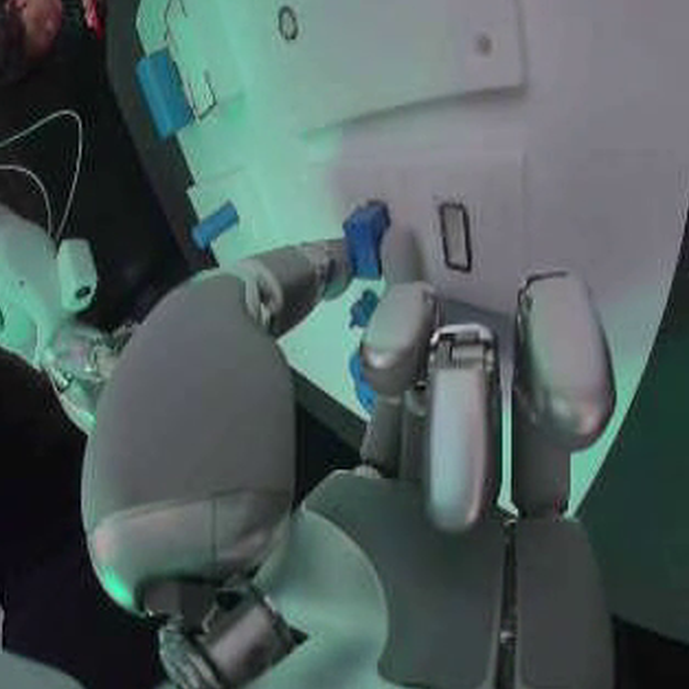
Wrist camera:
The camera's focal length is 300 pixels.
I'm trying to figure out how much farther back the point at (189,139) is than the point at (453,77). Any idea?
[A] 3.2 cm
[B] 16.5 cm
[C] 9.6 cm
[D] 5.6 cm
B

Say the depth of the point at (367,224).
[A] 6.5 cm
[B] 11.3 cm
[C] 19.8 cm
B

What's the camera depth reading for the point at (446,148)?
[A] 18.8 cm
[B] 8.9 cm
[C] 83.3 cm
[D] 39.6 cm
B

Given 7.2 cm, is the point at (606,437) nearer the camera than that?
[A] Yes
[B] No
B

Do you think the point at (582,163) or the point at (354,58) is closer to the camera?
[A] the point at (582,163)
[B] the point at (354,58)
A

